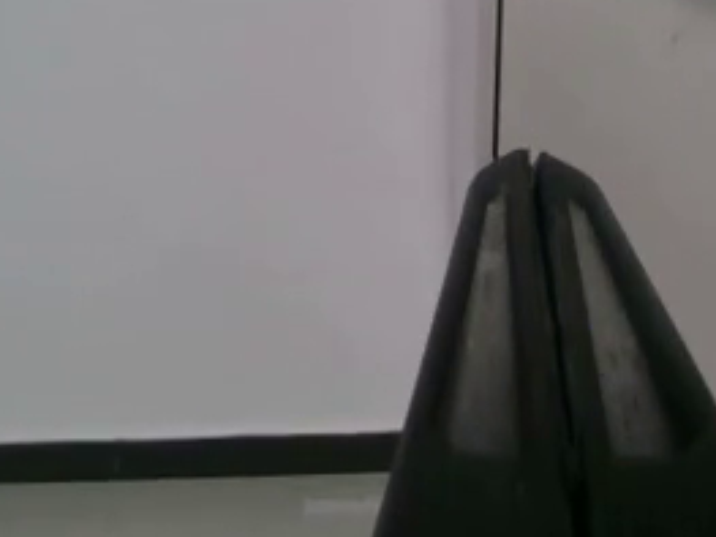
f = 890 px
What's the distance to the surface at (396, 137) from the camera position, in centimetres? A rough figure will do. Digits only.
77
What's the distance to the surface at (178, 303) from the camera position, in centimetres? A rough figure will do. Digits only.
91
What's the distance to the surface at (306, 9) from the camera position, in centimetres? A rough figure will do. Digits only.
70
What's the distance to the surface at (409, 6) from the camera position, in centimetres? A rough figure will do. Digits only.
70
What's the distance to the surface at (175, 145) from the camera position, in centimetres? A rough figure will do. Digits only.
79
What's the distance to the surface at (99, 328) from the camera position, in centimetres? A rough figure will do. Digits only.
93
